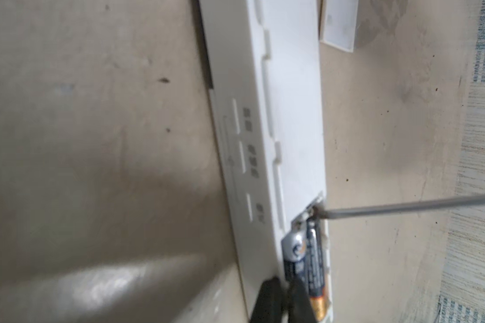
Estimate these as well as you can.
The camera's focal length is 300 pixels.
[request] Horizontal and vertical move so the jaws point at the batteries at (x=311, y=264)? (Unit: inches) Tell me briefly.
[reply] Approximately 0.4 inches to the right and 0.3 inches up.
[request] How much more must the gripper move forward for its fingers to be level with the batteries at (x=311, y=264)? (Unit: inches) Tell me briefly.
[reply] Around 0.2 inches forward.
